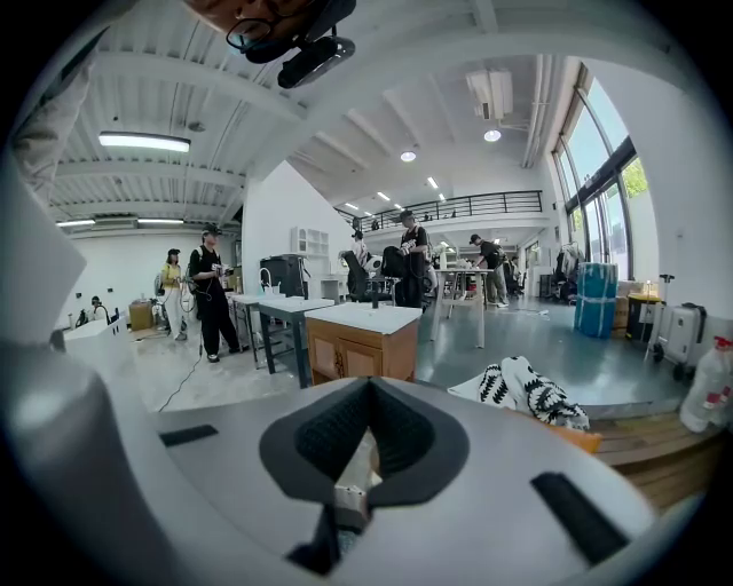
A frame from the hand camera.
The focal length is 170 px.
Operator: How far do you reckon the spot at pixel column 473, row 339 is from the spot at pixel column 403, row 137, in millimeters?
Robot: It comes to 6946 millimeters.
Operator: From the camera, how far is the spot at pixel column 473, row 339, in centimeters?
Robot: About 173.0 centimeters.
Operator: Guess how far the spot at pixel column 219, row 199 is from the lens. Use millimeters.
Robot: Approximately 3021 millimeters.
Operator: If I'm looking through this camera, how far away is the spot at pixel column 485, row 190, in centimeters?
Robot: I'd estimate 481.4 centimeters.
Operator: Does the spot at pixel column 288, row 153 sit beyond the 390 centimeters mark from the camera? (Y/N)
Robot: N.
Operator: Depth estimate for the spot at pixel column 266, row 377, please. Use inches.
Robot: Somewhere near 61.0 inches.
